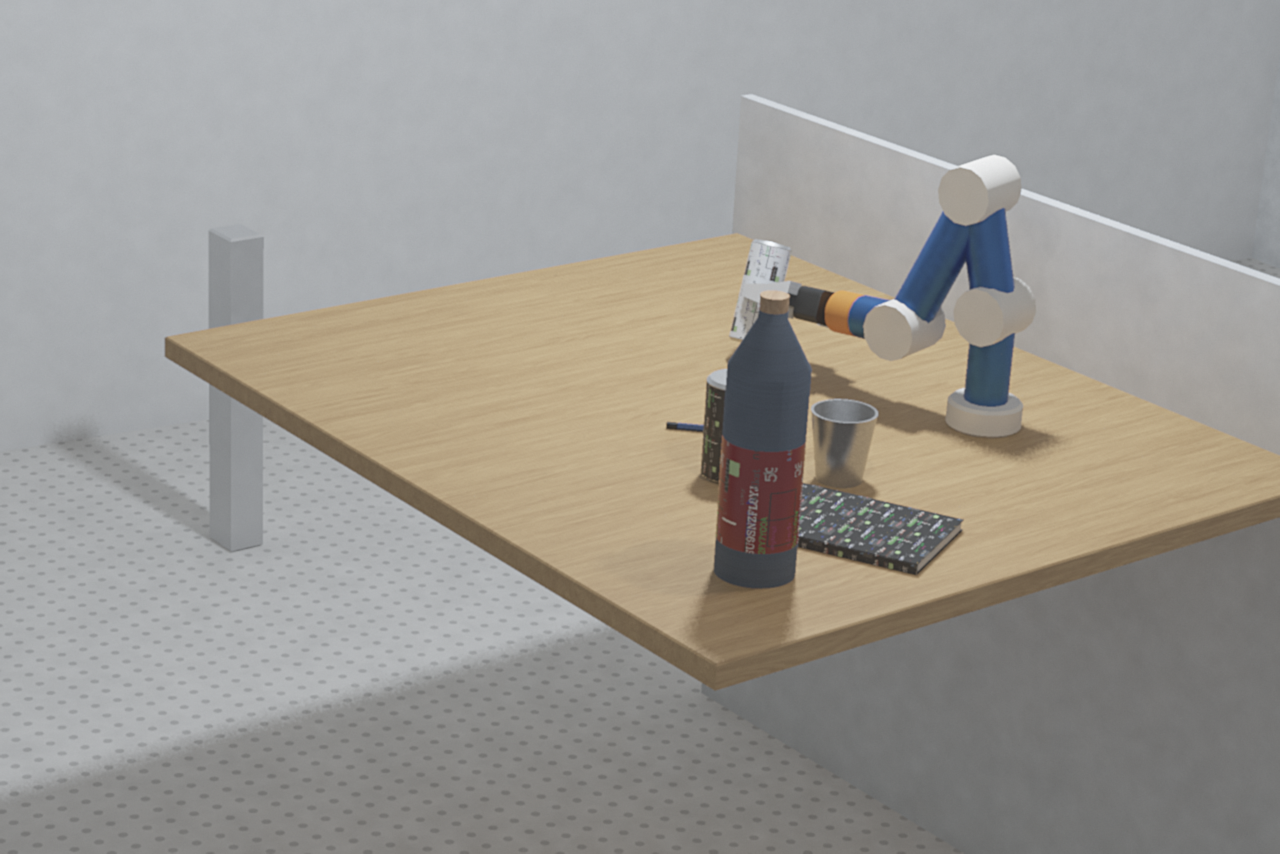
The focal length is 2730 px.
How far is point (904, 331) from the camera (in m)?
3.313
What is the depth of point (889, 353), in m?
3.335
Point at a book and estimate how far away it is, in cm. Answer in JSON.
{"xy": [872, 530], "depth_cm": 300.5}
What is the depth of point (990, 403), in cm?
332.8
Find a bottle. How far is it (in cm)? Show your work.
Pixel: (763, 452)
Edges: (752, 587), (775, 291)
Size in the image = sqrt((775 - 752)^2 + (587 - 291)^2) = 297 px
Real size ≈ 31.8 cm
Distance = focal length * real size / size in the image = 2730 * 31.8 / 297 = 292.3 cm
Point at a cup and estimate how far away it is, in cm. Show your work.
Pixel: (842, 441)
Edges: (844, 399), (844, 487)
Size in the image = 487 - 399 = 88 px
Real size ≈ 10.8 cm
Distance = focal length * real size / size in the image = 2730 * 10.8 / 88 = 335.0 cm
